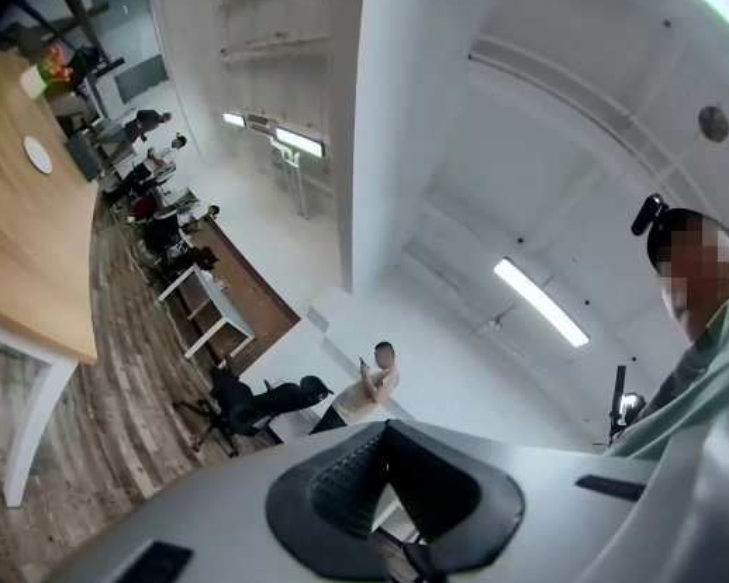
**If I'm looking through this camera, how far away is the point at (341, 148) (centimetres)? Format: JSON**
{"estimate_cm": 140}

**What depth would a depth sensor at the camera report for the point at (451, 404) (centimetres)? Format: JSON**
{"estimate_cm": 248}

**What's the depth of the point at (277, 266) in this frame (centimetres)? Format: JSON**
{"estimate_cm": 354}

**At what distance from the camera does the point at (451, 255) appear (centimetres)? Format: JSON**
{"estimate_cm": 283}

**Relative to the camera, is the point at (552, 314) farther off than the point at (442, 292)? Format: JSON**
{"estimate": false}

